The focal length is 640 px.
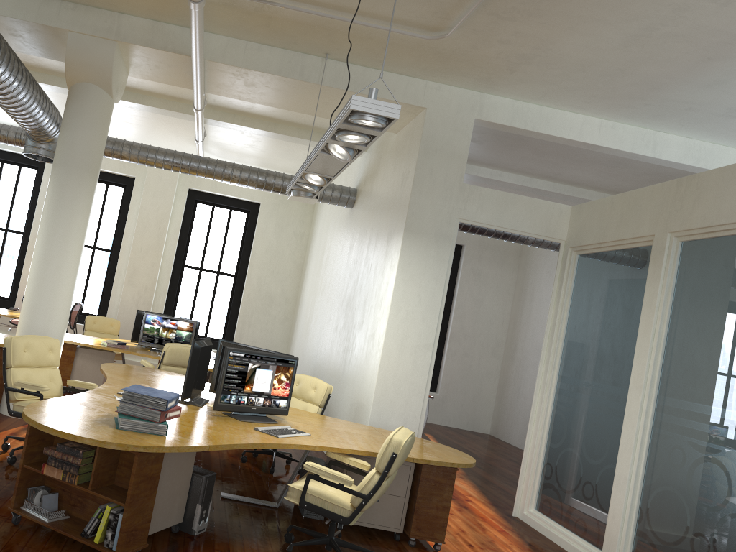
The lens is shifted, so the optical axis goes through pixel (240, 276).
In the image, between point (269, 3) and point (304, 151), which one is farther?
point (304, 151)

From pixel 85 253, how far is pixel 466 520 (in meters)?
15.7

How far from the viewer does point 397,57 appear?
21.4 ft

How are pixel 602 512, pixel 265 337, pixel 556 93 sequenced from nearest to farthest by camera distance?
pixel 602 512 → pixel 556 93 → pixel 265 337

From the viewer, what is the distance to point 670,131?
7023 mm

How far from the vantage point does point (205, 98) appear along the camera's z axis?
8235mm

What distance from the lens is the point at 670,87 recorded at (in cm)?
600

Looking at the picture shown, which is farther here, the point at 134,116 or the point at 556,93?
the point at 134,116

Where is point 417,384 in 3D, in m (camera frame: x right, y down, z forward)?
(1.89, 1.16, 6.79)

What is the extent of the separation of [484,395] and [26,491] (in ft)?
39.0

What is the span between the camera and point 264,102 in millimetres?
7789

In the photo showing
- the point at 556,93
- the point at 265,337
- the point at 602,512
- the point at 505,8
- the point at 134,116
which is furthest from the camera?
the point at 265,337

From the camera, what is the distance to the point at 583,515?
5879 mm

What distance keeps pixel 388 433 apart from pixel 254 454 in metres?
1.81

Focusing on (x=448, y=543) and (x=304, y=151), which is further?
(x=304, y=151)

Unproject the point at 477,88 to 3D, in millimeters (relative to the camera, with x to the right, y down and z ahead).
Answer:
(2555, -2027, 6874)

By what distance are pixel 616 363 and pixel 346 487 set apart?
10.8 ft

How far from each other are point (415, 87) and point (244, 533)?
4.91 m

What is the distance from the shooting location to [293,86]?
707 centimetres

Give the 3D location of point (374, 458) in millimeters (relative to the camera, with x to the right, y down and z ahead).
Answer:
(1087, 1491, 5194)

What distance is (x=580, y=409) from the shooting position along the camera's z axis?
6.24m

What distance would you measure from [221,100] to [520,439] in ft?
29.0

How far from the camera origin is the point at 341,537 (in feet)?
16.4
